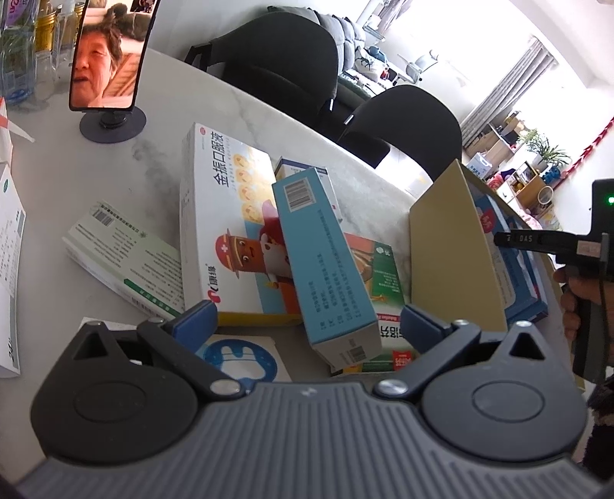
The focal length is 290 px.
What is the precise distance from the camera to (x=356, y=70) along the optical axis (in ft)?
8.08

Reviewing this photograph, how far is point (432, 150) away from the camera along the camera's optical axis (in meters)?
0.97

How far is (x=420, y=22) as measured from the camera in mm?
3185

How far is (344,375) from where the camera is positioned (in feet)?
0.72

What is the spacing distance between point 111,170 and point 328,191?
0.23 meters

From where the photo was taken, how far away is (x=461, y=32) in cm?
303.3

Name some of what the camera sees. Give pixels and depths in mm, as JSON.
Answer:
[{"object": "big white cartoon box", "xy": [226, 215], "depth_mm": 211}, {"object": "green-and-white box", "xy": [127, 261], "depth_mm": 172}, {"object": "table", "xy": [192, 96], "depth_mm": 361}, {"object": "orange-and-green box", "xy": [380, 276], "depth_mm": 283}, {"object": "light-blue box", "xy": [326, 261], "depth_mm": 175}]

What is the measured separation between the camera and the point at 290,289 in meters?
0.21

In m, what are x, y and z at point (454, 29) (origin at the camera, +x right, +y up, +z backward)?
(2.214, 3.186, -3.050)

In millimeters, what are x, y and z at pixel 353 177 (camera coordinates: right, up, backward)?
(67, 91, -415)

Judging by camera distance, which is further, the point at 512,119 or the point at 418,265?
the point at 512,119

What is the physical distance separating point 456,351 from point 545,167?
12.089ft

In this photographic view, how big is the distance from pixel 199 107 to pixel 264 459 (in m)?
0.41

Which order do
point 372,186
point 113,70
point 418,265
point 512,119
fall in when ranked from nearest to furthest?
point 113,70 → point 418,265 → point 372,186 → point 512,119

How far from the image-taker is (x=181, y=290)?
18.2cm

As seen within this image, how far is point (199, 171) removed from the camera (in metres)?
0.21

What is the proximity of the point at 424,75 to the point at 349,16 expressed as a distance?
6.426 feet

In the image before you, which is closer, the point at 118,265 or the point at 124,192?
the point at 118,265
